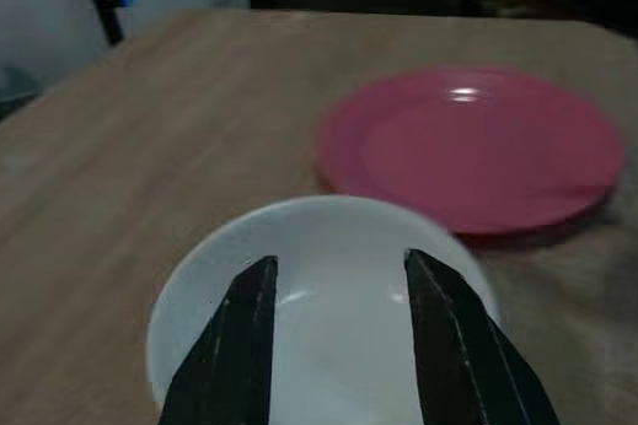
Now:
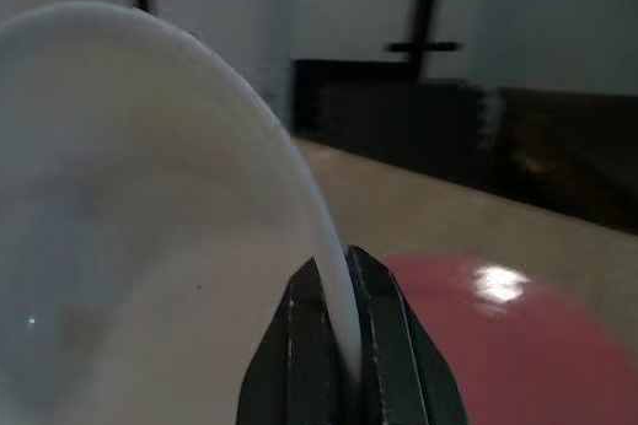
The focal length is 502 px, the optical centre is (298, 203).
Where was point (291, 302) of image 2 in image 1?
on the gripper
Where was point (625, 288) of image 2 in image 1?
[581, 58]
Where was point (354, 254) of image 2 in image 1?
on the gripper
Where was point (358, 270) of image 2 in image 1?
on the gripper
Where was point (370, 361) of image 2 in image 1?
on the gripper
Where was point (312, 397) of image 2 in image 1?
on the gripper
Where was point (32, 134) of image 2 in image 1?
out of view
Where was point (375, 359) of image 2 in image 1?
on the gripper
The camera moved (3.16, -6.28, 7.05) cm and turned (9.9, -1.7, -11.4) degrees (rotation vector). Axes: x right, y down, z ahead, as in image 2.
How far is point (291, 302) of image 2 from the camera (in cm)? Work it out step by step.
Match in image 1: it moves with the camera, so can't triangulate
Depth ≈ 7.9 cm
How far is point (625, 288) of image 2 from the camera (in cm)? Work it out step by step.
Match in image 1: (581, 58)
Lens distortion: small
Corrected for the turn = (581, 58) rotated by (-9.9, 1.7, 11.4) degrees = (608, 205)
Disparity in y = 205 - 288 = -83 px
Pixels from centre = 205 - 203 = 2 px
Depth = (focal length * move down - pixels from centre * move ahead) / disparity = (502 * (-6.28) - 2 * 7.05) / (-83) = (-3152.56 - 14.1) / (-83) = -3166.66 / (-83) = 38.2 cm
